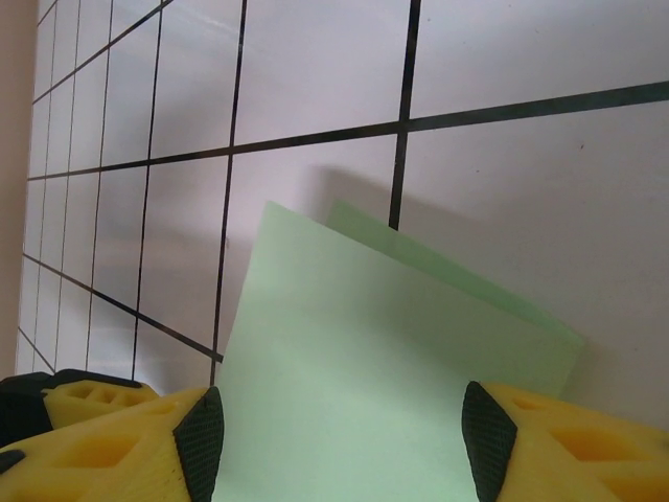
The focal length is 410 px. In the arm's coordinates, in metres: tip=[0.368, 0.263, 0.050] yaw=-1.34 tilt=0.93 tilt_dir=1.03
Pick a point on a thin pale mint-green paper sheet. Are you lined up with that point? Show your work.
Thin pale mint-green paper sheet: pixel (353, 352)
Spot straight below the gripper: (424, 386)
Gap right in the picture ≈ -0.023 m
Gap up in the picture ≈ 0.008 m
Picture right, in the arm's axes = (cos(yaw), sin(yaw)) = (cos(-1.34), sin(-1.34)) = (0.229, -0.973)
Picture up, in the arm's axes = (-sin(yaw), cos(yaw)) = (0.973, 0.229)
Move = gap right × picture right + gap up × picture up = -0.023 × (0.229, -0.973) + 0.008 × (0.973, 0.229) = (0.003, 0.024) m
New position = tip + move = (0.368, 0.263) + (0.003, 0.024) = (0.371, 0.287) m
Distance to move = √(0.003² + 0.024²) = 0.024 m
Lined up (within 0.02 m)? 0.024 ≥ 0.02, so no
